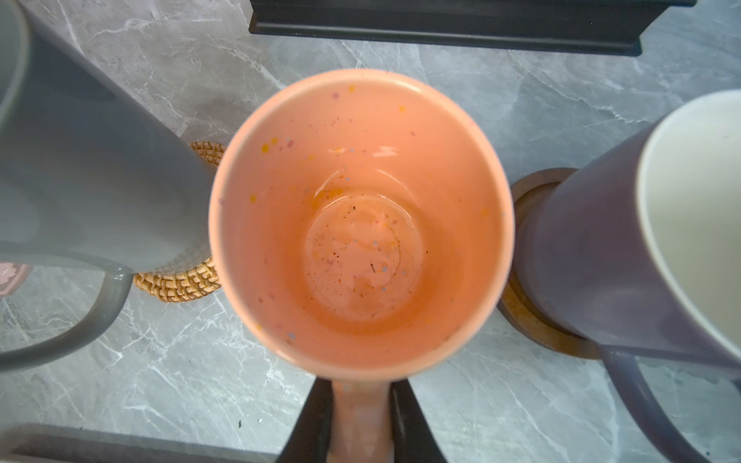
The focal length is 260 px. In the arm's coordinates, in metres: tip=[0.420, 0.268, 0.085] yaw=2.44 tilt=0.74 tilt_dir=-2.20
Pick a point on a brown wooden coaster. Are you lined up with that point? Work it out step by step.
Brown wooden coaster: pixel (533, 187)
Where the gripper would land if it went straight down: (367, 343)
Error right in the picture: about 0.110 m
Error up in the picture: about 0.089 m
Picture right, in the arm's axes = (cos(yaw), sin(yaw)) = (cos(2.44), sin(2.44)) = (-0.764, 0.645)
Picture up, in the arm's axes = (-sin(yaw), cos(yaw)) = (-0.645, -0.764)
Move = error right * picture right + error up * picture up = 0.110 * (-0.764, 0.645) + 0.089 * (-0.645, -0.764) = (-0.141, 0.003) m
Target = tip + move = (0.420, 0.268) + (-0.141, 0.003) = (0.279, 0.271) m
Length of the move = sqrt((-0.141)^2 + 0.003^2) = 0.141 m
Lined up (within 0.02 m)? 0.141 >= 0.02, so no
